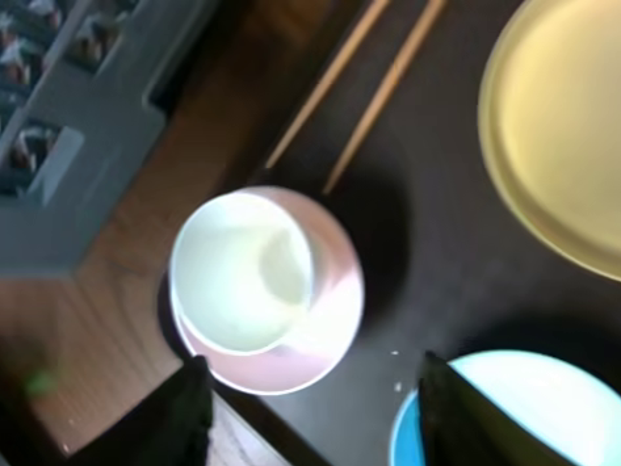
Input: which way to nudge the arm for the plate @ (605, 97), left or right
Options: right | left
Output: right
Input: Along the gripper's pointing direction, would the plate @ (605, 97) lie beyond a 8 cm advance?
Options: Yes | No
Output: Yes
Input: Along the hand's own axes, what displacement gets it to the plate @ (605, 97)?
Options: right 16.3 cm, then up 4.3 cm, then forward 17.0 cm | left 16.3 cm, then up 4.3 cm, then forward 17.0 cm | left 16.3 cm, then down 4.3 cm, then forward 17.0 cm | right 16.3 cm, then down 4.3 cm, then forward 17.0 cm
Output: right 16.3 cm, then up 4.3 cm, then forward 17.0 cm
